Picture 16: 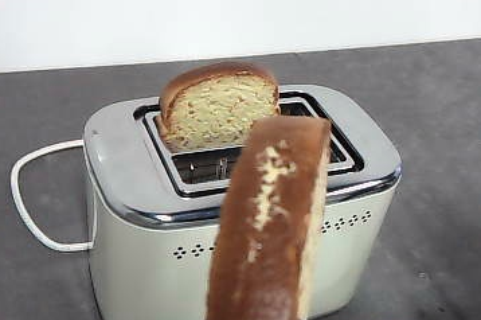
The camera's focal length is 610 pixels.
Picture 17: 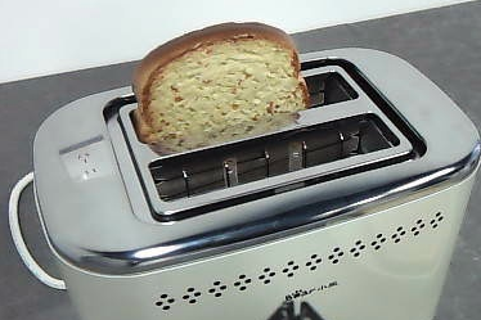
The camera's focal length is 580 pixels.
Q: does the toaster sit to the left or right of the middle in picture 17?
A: right
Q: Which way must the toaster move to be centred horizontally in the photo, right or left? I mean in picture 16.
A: right
